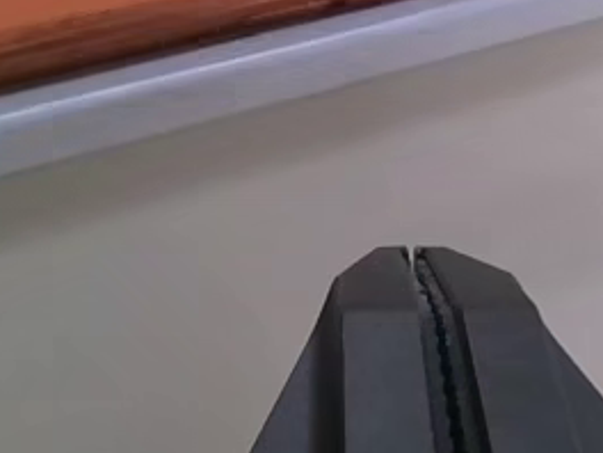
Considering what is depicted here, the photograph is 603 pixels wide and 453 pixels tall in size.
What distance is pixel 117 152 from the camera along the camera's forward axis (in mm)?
119

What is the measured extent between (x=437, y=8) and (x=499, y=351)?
0.073 meters

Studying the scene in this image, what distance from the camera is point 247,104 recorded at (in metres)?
0.125

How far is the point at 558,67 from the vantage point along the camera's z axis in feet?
0.467

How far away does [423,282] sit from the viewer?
0.273 ft

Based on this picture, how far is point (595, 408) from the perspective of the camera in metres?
0.068

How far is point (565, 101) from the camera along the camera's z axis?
0.463ft

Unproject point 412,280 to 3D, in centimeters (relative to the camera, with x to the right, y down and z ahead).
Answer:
(1.0, 0.5, 8.3)

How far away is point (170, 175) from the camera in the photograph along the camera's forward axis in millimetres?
120

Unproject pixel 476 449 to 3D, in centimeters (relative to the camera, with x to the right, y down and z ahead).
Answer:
(1.3, 1.6, 6.5)

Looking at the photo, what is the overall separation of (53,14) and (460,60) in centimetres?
6.0

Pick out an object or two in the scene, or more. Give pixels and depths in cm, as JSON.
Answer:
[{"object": "box wall", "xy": [186, 104], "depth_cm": 12.0}]

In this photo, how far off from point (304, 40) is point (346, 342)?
0.204 ft

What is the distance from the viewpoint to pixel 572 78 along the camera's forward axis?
0.143 m
